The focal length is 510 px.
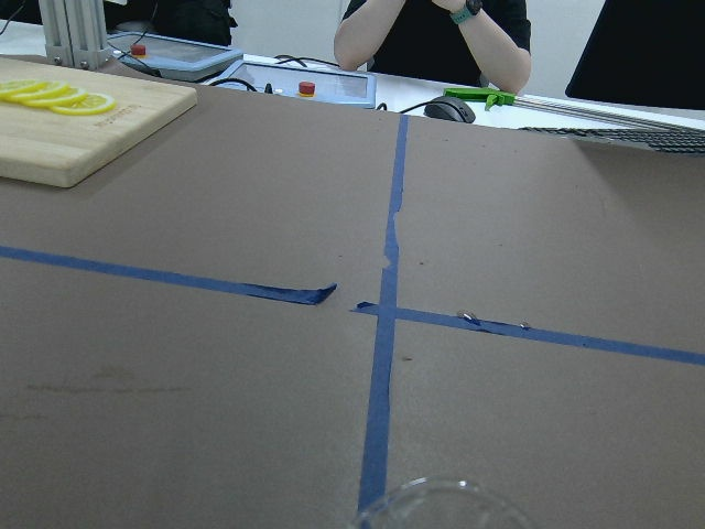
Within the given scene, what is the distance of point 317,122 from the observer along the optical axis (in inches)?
22.27

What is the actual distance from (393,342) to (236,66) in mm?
899

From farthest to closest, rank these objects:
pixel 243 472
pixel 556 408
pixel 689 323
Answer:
pixel 689 323 → pixel 556 408 → pixel 243 472

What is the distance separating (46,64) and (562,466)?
68.5cm

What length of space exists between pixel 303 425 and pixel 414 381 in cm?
6.1

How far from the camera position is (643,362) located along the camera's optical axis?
28.5 centimetres

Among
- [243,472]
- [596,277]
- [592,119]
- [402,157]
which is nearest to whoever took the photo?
[243,472]

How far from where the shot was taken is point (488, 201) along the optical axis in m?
0.444

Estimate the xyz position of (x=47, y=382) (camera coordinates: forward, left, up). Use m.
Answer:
(0.223, 0.134, -0.053)

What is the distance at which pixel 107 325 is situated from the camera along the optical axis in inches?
10.16

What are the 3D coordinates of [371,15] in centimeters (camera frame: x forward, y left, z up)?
(115.9, -4.1, 56.2)

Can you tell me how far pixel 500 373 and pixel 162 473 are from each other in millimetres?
166

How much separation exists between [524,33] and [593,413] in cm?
121.1

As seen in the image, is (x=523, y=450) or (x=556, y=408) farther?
(x=556, y=408)

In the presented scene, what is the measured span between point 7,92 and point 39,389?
13.89 inches

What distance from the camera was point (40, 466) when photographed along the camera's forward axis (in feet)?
0.624

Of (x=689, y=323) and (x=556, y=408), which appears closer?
(x=556, y=408)

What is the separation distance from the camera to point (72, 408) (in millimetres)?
213

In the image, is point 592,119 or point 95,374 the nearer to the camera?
point 95,374

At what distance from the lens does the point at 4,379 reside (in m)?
0.222

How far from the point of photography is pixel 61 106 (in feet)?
1.483

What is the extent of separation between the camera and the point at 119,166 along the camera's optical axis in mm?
412

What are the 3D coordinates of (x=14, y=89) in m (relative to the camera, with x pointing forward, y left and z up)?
(0.454, 0.303, 0.155)
